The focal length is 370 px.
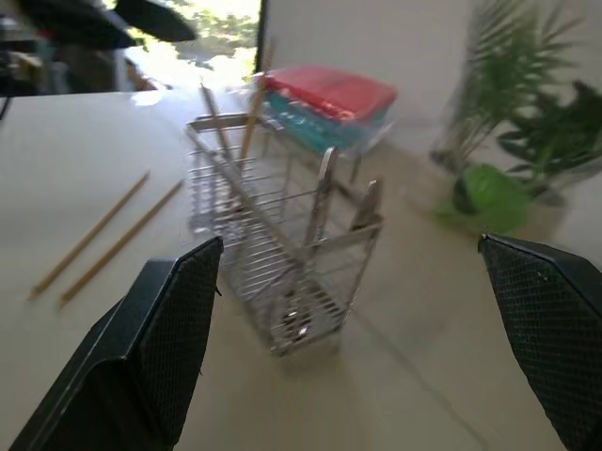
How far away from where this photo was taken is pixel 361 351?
1.166ft

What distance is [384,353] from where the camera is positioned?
0.358 meters

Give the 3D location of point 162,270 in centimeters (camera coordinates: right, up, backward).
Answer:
(-2.7, -0.9, -7.4)

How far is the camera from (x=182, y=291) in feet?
0.244

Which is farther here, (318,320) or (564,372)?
(318,320)

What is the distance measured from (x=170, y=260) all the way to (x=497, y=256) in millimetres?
79

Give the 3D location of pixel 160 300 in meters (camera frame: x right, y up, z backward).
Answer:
(-0.024, -0.013, -0.066)

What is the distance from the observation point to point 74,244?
42.3 cm

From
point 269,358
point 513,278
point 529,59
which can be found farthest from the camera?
point 529,59

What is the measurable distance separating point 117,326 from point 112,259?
39.2cm

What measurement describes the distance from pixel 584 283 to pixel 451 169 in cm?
52.0

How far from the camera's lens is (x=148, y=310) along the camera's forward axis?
64mm

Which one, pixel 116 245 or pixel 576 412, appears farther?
pixel 116 245

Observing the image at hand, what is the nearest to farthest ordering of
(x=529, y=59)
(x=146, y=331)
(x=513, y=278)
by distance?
(x=146, y=331) → (x=513, y=278) → (x=529, y=59)

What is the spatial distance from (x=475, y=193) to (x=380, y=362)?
289 mm

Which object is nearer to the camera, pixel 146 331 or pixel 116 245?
pixel 146 331

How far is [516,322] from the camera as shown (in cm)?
8.5

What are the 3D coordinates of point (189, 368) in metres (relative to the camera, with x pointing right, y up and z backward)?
(-0.022, -0.030, -0.077)

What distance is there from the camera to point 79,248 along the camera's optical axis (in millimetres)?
419

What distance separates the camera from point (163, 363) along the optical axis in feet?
0.214

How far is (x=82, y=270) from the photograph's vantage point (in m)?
0.393

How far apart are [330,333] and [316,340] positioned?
1.8cm
